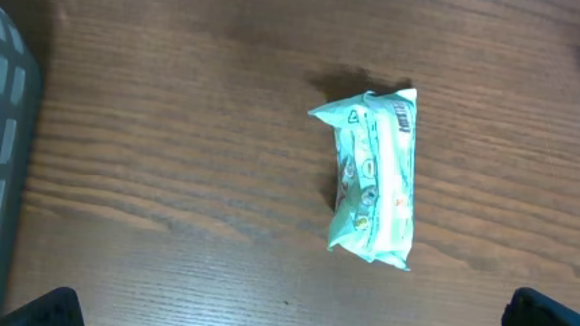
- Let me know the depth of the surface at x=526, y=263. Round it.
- ~33 cm
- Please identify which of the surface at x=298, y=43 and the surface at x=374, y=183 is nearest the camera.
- The surface at x=374, y=183
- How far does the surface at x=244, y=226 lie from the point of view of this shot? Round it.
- ~31 cm
